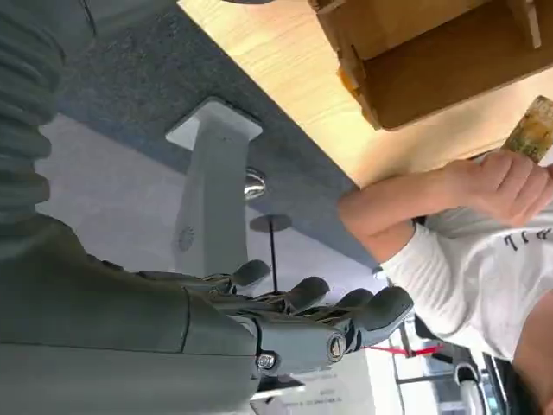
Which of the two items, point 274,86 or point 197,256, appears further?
point 197,256

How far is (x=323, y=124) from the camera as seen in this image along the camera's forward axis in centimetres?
44.8

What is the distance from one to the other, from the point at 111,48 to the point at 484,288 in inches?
50.70

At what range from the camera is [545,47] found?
197 mm

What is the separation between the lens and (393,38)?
24.9 cm

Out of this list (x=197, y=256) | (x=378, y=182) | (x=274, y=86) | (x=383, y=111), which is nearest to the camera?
(x=383, y=111)

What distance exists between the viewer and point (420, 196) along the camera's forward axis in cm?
51.7

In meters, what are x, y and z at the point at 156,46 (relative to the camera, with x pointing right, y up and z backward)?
(-0.396, 0.536, -1.266)

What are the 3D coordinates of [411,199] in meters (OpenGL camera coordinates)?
(0.196, 0.012, -0.531)

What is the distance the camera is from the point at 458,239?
690 millimetres

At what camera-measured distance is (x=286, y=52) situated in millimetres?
351

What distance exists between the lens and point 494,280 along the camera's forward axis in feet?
2.20

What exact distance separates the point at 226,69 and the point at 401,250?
1032mm

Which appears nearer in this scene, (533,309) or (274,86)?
(274,86)

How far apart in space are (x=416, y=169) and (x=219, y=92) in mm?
1099

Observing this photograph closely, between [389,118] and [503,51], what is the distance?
0.07 m

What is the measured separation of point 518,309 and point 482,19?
61.3 centimetres

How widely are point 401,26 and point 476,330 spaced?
61.6 centimetres

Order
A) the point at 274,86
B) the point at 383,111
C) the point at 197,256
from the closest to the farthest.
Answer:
the point at 383,111 < the point at 274,86 < the point at 197,256

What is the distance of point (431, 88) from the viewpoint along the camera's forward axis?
0.23m

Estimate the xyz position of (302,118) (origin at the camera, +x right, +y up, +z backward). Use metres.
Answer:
(0.031, 0.103, -0.436)

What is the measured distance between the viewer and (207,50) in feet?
4.25

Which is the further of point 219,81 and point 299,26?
point 219,81
